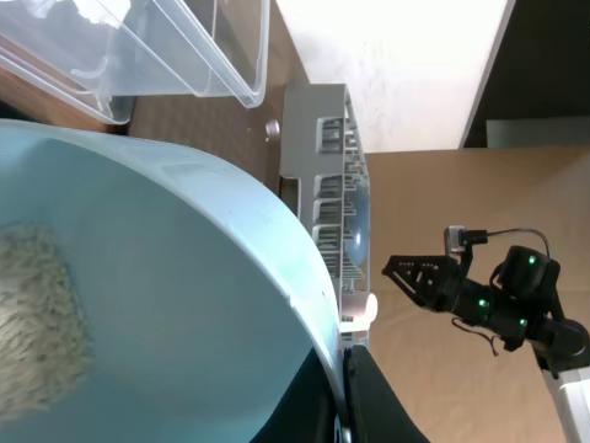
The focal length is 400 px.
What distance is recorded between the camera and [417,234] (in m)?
1.11

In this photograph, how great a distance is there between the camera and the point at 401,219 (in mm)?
1126

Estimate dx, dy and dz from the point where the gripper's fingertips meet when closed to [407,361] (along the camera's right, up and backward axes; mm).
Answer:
(300, -348, -970)

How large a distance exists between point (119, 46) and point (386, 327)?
40.67 inches

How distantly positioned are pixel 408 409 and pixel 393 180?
0.63 m

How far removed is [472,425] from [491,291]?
66.8 cm

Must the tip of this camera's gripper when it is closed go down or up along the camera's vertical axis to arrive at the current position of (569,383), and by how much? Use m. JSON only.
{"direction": "down", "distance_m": 0.172}

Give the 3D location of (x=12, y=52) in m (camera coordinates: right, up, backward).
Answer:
(-0.134, 0.081, -0.204)

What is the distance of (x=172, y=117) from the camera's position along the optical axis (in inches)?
13.37

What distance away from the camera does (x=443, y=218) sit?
43.23 inches

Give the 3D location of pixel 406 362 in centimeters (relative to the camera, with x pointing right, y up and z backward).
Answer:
(30.5, -38.5, -106.4)

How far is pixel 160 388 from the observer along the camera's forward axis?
5.74 inches

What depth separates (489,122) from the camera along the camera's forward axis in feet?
3.30

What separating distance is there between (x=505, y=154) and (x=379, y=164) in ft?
1.19

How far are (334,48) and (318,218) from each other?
34.1 cm

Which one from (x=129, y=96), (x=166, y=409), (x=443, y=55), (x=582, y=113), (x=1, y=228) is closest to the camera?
(x=1, y=228)

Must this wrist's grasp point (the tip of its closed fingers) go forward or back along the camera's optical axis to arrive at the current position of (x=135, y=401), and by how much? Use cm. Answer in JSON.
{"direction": "forward", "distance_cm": 5.0}

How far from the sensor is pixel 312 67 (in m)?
0.79

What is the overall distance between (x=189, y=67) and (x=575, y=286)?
114.4cm

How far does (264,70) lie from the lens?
24.4 centimetres

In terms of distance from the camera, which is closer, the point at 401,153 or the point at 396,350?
the point at 396,350

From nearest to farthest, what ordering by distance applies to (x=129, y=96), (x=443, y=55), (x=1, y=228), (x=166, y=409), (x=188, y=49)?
(x=1, y=228) → (x=166, y=409) → (x=188, y=49) → (x=129, y=96) → (x=443, y=55)

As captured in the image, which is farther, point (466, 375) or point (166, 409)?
point (466, 375)

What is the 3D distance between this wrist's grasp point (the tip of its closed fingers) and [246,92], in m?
0.17

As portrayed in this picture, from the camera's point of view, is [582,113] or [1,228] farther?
[582,113]

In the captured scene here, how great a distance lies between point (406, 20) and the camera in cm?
65.1

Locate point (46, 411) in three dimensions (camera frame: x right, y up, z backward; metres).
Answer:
(-0.078, -0.060, -0.134)
